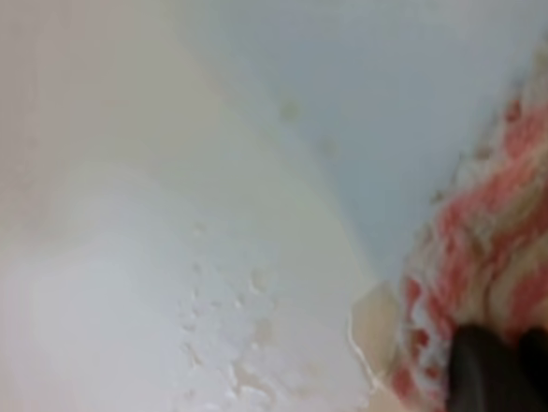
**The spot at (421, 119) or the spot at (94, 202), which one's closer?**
the spot at (421, 119)

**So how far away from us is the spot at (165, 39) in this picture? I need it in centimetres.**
16.0 cm

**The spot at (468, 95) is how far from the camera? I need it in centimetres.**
13.6 cm

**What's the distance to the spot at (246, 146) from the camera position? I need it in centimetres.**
15.5 cm

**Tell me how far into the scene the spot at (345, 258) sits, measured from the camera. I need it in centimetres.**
14.9 cm

